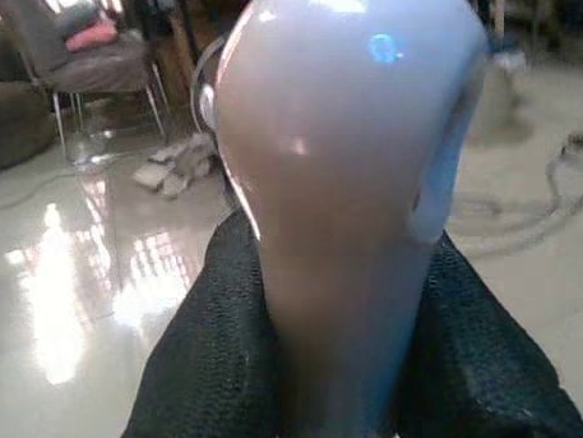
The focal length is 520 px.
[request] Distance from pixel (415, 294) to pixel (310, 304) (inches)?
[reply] ~0.5in.
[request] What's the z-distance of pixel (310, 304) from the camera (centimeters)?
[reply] ~6.1cm.
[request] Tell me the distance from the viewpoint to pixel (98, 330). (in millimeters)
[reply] ~1187mm.
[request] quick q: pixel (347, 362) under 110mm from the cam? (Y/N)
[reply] Y.
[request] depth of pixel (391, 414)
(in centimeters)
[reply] ~7.9cm.
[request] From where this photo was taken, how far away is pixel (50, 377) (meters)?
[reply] ~1.083m.
